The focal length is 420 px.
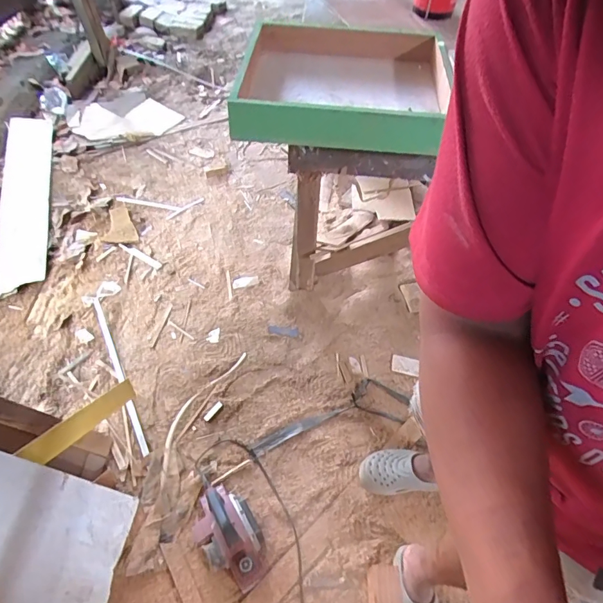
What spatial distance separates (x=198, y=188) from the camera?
205.5 centimetres

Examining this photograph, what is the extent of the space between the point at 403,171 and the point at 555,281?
3.113 ft

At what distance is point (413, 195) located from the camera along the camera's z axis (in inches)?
75.57

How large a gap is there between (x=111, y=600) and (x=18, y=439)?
1.539 ft

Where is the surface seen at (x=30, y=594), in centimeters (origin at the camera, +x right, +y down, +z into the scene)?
(-58.8, 63.5, 91.2)

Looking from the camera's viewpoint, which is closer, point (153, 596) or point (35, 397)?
point (153, 596)

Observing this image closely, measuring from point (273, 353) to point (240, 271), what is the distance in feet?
1.309

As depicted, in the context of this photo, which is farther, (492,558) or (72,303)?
(72,303)

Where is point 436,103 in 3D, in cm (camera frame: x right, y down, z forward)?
(36.2, -53.1, 113.0)

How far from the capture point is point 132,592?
107.8cm

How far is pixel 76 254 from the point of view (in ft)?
5.603

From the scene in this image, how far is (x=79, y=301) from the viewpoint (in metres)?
1.602

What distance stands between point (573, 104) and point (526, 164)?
0.040 metres

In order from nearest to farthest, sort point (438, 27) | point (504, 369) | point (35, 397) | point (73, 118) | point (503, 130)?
1. point (503, 130)
2. point (504, 369)
3. point (35, 397)
4. point (438, 27)
5. point (73, 118)

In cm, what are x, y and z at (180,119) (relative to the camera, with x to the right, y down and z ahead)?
(-69.2, -104.7, 241.6)

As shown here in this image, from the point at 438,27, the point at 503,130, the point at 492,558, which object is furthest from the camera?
the point at 438,27

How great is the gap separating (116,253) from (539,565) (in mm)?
1795

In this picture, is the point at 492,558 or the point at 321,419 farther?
the point at 321,419

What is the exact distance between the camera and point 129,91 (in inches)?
98.68

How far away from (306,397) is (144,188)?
1.300m

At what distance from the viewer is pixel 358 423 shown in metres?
1.383

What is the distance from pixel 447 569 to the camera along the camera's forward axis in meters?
0.938

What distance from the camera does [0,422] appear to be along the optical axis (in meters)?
1.037
